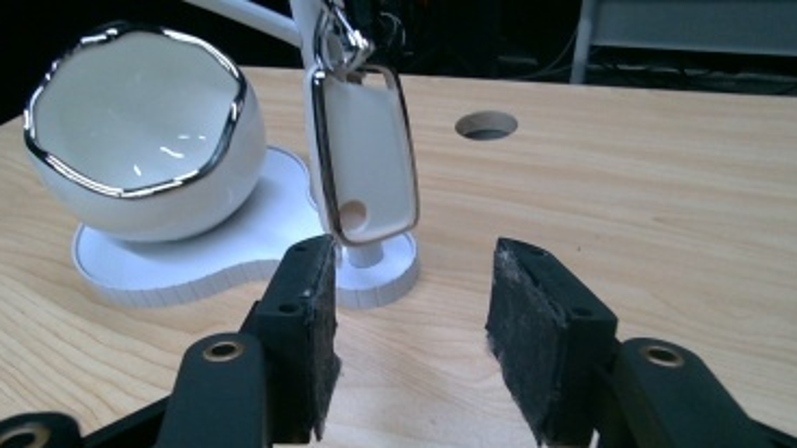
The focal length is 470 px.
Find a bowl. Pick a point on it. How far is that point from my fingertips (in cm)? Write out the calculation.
Where the fingertips would meet: pixel (413, 286), depth ≈ 11.2 cm
Bowl: pixel (146, 128), depth ≈ 31.8 cm
Forward = object depth - fingertip depth = 31.8 - 11.2 = 20.6 cm
Right of the fingertips ≈ -16.5 cm
Down from the fingertips ≈ -9.5 cm
Total distance = sqrt(forward^2 + right^2 + down^2) = sqrt(20.6^2 + (-16.5)^2 + (-9.5)^2) = 28.1 cm
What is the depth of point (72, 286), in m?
0.310
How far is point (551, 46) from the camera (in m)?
1.860
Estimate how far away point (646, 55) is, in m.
1.739
